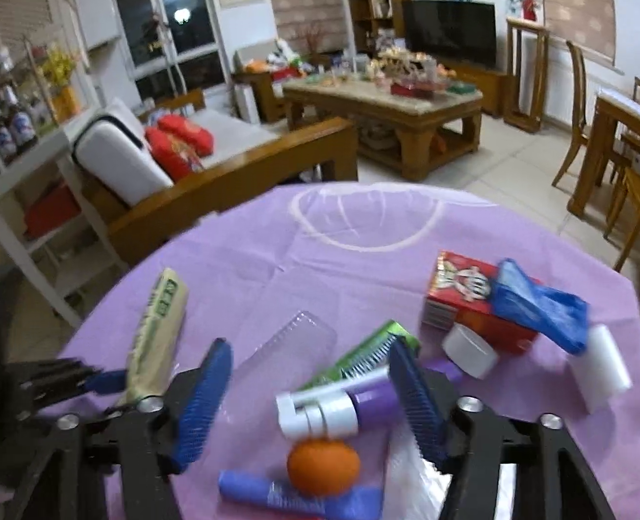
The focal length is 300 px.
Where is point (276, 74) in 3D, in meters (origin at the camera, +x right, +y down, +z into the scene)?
(-0.400, -1.818, 2.569)

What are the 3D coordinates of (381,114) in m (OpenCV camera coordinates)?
(0.353, -0.820, 1.551)

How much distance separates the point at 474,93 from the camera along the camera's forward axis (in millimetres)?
1574

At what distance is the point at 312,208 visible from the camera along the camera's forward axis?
35.7cm

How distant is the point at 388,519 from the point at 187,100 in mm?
2936

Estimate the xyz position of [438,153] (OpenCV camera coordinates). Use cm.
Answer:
(73.9, -66.3, 171.1)

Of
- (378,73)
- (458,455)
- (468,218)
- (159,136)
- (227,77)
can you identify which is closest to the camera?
(458,455)

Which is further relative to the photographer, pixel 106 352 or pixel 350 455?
pixel 106 352

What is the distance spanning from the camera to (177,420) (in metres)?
0.068

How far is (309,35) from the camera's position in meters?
2.988

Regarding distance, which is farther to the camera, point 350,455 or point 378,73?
point 378,73

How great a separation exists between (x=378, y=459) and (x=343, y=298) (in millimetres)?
138

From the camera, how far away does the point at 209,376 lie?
92 millimetres

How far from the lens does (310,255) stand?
0.302 m

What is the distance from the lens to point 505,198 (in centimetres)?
148.0

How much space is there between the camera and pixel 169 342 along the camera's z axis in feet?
0.726

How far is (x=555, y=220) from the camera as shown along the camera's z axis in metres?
1.309

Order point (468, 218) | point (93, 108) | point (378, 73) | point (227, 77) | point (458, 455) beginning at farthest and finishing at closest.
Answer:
point (227, 77) > point (378, 73) > point (93, 108) > point (468, 218) > point (458, 455)

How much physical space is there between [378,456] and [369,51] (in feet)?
14.481

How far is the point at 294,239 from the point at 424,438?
0.878 ft

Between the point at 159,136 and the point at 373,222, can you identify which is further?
the point at 159,136

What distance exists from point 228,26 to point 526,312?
3722mm

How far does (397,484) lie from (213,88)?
143.32 inches
